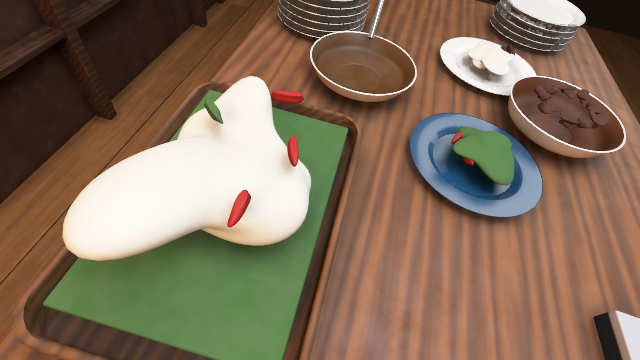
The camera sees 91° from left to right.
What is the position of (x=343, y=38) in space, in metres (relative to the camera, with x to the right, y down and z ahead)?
(0.062, -0.371, 0.834)

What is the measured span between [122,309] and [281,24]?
81.9 cm

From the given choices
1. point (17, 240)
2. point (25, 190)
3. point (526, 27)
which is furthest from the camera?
point (25, 190)

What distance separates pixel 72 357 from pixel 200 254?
0.525 ft

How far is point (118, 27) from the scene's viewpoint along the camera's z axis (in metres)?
1.586

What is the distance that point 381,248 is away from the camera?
529mm

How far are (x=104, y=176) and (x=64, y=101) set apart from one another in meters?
1.441

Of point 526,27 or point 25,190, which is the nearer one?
point 526,27

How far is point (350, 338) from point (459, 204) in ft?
1.023

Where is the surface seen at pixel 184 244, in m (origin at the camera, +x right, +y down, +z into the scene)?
(-0.180, 0.086, 0.424)

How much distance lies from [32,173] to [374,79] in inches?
58.46

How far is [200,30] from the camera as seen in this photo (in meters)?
2.177

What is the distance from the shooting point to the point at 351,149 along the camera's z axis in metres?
0.634

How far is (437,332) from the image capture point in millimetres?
460

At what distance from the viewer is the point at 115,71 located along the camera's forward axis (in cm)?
164.6

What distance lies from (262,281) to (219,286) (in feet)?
0.174

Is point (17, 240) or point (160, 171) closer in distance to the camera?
point (160, 171)

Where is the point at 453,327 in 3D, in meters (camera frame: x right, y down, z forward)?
(0.196, 0.217, 0.468)

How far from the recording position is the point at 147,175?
337mm

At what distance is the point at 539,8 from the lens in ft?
3.379

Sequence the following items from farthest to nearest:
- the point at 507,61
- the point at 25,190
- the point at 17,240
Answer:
the point at 25,190 > the point at 17,240 > the point at 507,61

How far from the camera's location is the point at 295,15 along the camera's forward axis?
90.8 cm

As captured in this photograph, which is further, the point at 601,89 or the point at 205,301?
the point at 601,89
